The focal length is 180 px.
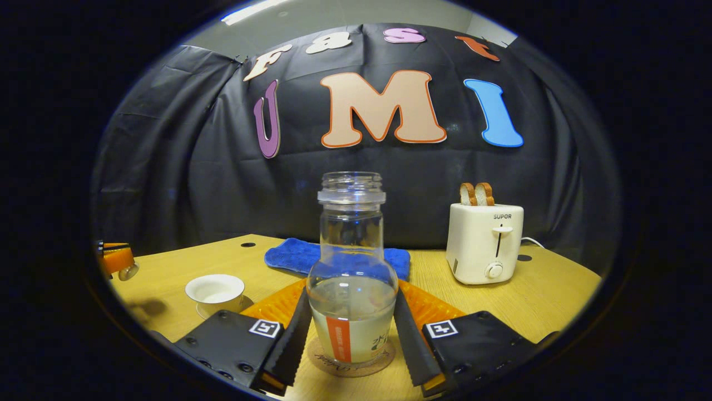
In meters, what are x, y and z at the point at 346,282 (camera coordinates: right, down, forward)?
(-0.006, 0.052, 0.096)

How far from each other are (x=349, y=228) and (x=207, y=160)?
3.129 ft

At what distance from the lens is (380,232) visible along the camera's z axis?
107 mm

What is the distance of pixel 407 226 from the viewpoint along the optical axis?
523 millimetres

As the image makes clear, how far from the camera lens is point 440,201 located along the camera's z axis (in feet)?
1.59

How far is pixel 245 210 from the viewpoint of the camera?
0.63 metres

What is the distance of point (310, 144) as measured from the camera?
55.3 cm

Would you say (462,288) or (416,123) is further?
(416,123)

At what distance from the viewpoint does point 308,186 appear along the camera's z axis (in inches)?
22.67

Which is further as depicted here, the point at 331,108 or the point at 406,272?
the point at 331,108

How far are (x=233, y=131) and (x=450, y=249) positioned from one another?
1.00 meters

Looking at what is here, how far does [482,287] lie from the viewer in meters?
0.25

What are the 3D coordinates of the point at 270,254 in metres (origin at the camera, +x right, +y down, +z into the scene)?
(-0.220, 0.143, 0.402)

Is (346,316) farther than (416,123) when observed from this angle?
No

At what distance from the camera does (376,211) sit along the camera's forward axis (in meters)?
0.10

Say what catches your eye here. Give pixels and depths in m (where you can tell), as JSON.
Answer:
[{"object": "round cork coaster", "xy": [355, 371]}, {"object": "white toaster", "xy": [485, 242], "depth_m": 0.253}, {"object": "water bottle", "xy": [352, 272]}]

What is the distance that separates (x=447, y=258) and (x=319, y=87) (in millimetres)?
772

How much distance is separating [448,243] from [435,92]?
55.1 cm
